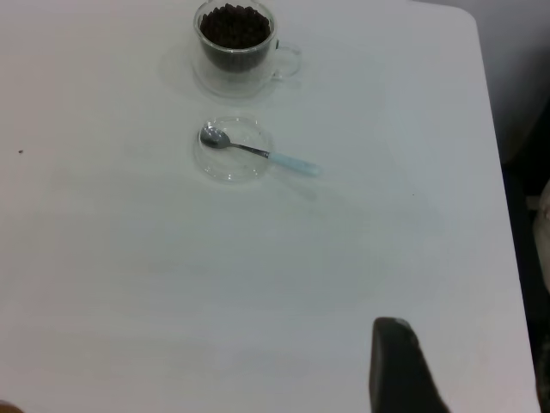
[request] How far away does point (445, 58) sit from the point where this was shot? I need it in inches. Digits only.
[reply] 26
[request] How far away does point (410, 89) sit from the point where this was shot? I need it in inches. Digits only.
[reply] 25
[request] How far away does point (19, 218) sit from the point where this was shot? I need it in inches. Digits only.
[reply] 20
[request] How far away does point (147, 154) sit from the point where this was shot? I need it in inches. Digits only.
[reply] 22
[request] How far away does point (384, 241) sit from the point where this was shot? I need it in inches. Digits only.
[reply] 21
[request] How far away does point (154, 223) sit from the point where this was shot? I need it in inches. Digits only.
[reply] 20
